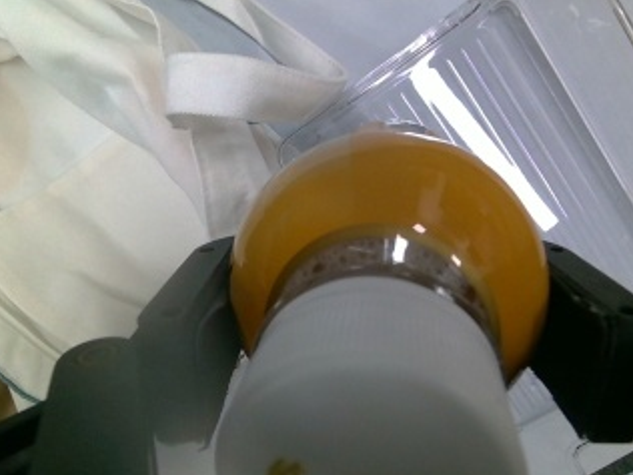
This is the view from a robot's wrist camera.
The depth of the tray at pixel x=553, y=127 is 258 mm.
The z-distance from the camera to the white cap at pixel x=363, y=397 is 51 mm.
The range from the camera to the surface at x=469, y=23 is 251 mm.
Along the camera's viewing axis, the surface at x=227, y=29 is 268 mm out.
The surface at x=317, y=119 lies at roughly 273 mm from the camera.
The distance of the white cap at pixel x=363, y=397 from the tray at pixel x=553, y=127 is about 263 mm.
